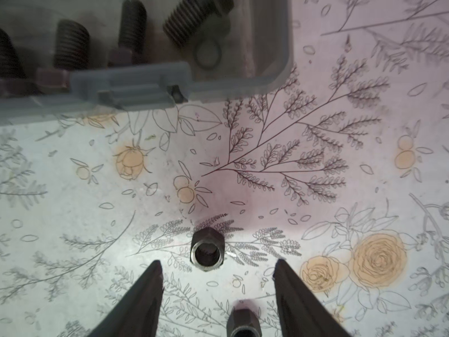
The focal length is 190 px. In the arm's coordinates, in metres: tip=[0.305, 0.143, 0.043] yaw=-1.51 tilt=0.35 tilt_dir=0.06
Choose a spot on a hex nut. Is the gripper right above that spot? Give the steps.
Hex nut: at (208, 243)
Spot straight below the gripper: (216, 251)
Offset right in the image ≈ -0.006 m
Offset up in the image ≈ 0.002 m
Image right, in the arm's axes = (cos(yaw), sin(yaw)) = (cos(-1.51), sin(-1.51)) = (0.061, -0.998)
Image up, in the arm's axes = (-sin(yaw), cos(yaw)) = (0.998, 0.061)
Move = offset right × image right + offset up × image up = -0.006 × (0.061, -0.998) + 0.002 × (0.998, 0.061) = (0.002, 0.006) m
Target = tip + move = (0.305, 0.143) + (0.002, 0.006) = (0.307, 0.149) m
Length of the move = √(0.002² + 0.006²) = 0.006 m
Lined up (within 0.02 m)? 0.006 < 0.02, so yes
